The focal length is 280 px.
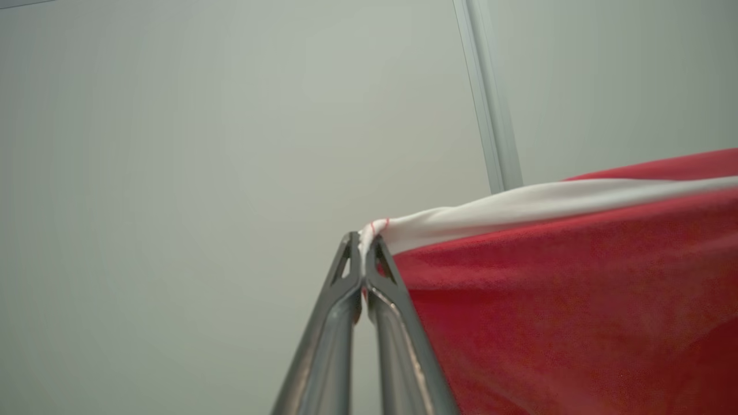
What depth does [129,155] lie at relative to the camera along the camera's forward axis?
43.0 centimetres

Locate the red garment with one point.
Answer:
[548, 300]

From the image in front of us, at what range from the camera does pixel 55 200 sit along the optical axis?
1.348 feet

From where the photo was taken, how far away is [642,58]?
21.52 inches

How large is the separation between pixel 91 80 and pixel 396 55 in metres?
0.500

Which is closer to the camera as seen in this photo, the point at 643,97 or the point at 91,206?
the point at 91,206

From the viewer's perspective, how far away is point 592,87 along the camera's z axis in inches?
21.52

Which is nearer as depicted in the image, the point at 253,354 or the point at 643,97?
the point at 253,354

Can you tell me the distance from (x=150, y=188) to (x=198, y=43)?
9.71 inches

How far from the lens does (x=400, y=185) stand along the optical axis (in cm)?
50.4

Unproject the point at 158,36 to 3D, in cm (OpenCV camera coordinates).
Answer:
(-33.7, -30.0, 43.5)

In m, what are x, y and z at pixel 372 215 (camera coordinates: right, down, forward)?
(0.007, -0.011, 0.493)

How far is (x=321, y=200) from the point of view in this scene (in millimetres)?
480

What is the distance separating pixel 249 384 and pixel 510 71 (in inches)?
28.22

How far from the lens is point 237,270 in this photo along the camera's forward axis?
1.494 feet

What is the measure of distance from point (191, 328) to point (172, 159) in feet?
0.891

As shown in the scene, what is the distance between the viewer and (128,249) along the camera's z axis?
0.428 metres
